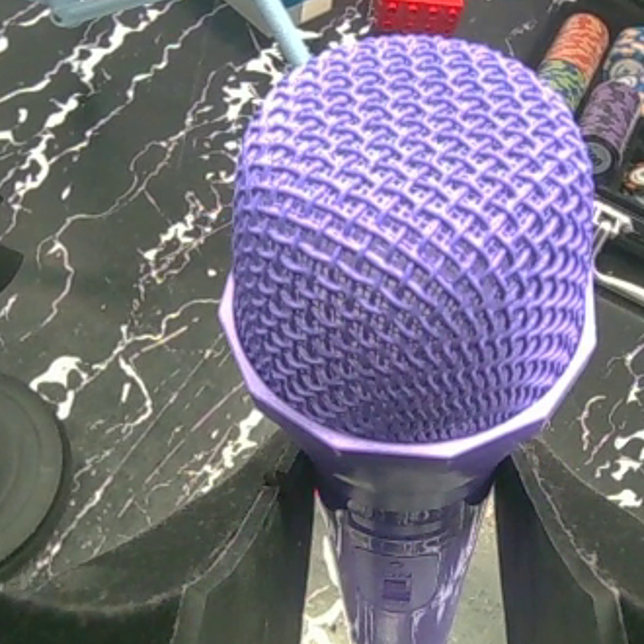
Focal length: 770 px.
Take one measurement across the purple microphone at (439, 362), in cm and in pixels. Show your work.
True span ≈ 4.2 cm
Edge pixels: (239, 362), (584, 362)
Span in the image = 584 - 239 = 345 px
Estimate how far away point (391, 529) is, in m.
0.120
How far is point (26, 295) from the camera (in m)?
0.417
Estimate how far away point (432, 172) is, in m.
0.076
